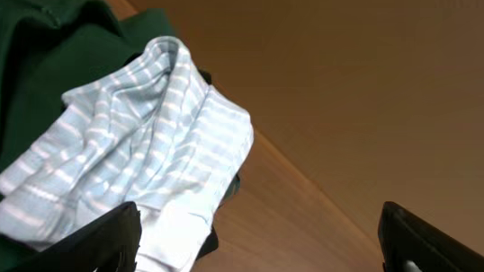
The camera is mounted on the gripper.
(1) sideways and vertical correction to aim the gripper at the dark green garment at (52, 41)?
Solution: Left: 121 mm and up: 36 mm.
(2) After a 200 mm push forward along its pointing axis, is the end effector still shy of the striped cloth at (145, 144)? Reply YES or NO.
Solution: NO.
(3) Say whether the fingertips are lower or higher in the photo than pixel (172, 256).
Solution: Higher.
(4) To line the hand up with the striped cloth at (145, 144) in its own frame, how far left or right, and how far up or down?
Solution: Left: 70 mm and down: 22 mm.
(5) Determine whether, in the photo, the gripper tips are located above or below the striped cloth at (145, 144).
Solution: Below.
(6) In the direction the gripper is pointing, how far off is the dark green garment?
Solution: 97 mm.
